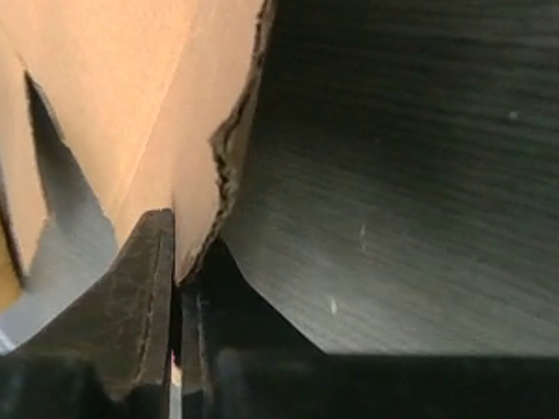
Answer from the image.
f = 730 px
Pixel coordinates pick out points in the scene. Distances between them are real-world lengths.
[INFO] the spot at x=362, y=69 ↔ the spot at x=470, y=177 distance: 25 mm
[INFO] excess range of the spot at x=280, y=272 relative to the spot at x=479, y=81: 63 mm
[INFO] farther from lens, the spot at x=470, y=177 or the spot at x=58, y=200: the spot at x=58, y=200
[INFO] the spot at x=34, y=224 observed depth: 300 mm
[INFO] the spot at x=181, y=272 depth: 111 mm
